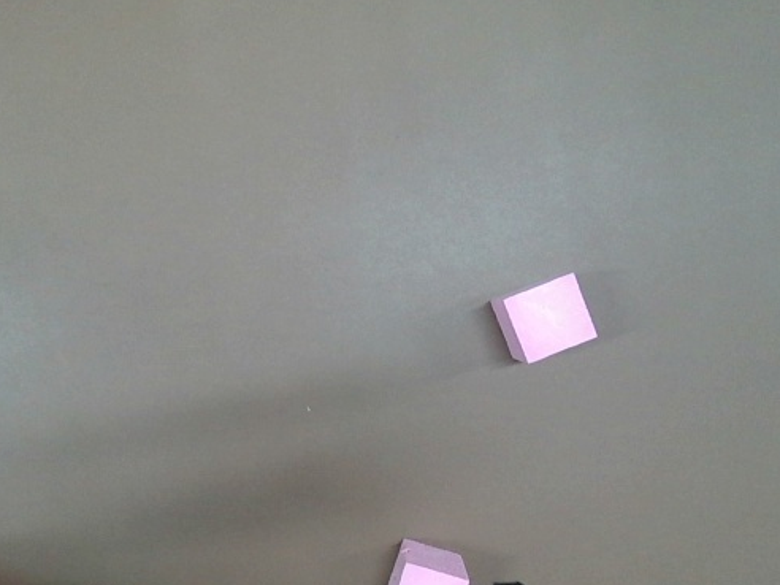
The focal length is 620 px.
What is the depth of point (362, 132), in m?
0.564
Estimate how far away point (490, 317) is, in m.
0.576
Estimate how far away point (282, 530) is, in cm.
60.7
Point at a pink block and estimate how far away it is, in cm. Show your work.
Position in the image: (542, 319)
Endpoints: (533, 289), (557, 353)
Apparent span = sqrt((557 - 533)^2 + (353 - 289)^2) = 68 px
Actual span ≈ 5.8 cm
Depth = focal length * actual span / apparent span = 620 * 5.8 / 68 = 52.9 cm
